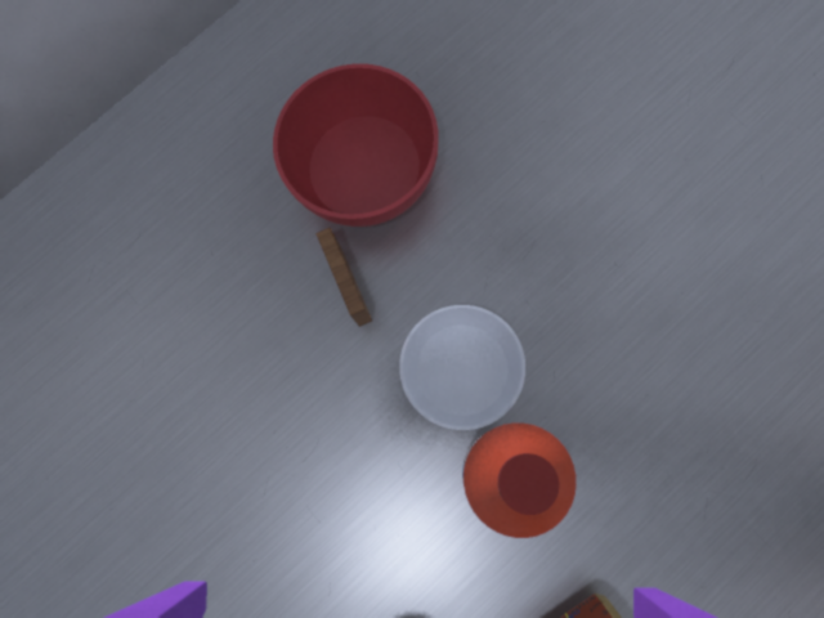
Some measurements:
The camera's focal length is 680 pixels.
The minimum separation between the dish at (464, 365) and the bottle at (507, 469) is 5 millimetres.
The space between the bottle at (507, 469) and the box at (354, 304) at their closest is 124 millimetres.
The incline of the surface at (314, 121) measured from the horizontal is 68 degrees.
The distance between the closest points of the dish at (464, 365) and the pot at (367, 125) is 79 millimetres.
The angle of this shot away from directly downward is 12 degrees.
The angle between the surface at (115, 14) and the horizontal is 90 degrees.
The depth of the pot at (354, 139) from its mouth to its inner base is 52 millimetres.
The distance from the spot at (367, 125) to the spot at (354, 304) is 170 millimetres.
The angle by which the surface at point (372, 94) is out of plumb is 18 degrees.
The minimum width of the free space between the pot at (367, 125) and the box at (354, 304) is 6 millimetres.
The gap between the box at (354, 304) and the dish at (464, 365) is 34 millimetres.
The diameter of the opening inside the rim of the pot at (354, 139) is 120 millimetres.
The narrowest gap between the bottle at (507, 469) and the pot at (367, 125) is 175 millimetres.
